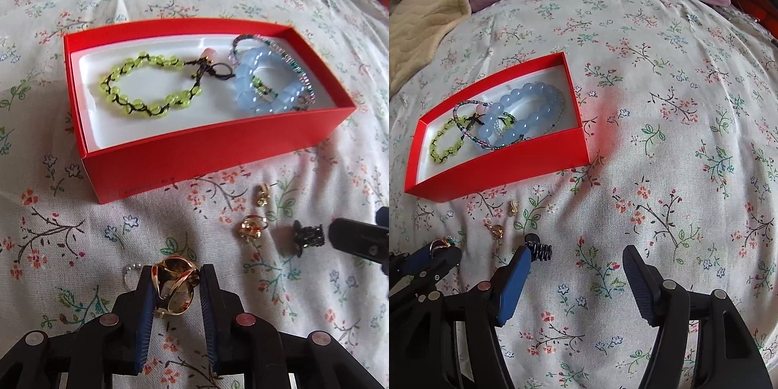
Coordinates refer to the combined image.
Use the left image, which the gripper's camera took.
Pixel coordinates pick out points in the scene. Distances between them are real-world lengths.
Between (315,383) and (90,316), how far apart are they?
116 mm

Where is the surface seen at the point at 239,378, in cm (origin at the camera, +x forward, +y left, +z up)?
(11.7, -2.9, -11.1)

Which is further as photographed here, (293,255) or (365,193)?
(365,193)

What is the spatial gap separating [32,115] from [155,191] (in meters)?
0.109

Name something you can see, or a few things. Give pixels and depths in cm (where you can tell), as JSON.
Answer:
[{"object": "blue bead bracelet", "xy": [267, 80]}, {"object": "large gold ring", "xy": [176, 289]}, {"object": "silver ring", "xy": [131, 271]}, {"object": "green bead bracelet", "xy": [144, 84]}, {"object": "red box", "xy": [207, 154], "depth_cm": 13.1}, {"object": "small gold earring", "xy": [262, 194], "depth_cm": 16.5}]

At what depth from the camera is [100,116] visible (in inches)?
4.64

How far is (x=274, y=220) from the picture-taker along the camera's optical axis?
0.162 m

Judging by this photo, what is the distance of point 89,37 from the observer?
119 mm

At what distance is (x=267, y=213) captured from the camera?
0.162 m

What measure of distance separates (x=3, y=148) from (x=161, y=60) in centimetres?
12.4

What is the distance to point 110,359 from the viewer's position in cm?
5.8

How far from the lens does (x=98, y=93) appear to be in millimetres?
121

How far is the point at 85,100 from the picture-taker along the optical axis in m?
0.114

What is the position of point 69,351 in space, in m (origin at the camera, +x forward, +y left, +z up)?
(0.058, 0.039, -0.050)

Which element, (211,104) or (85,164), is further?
(211,104)

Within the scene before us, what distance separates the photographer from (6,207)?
120 millimetres

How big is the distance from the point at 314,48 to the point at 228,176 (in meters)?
0.237

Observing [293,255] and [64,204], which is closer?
[64,204]
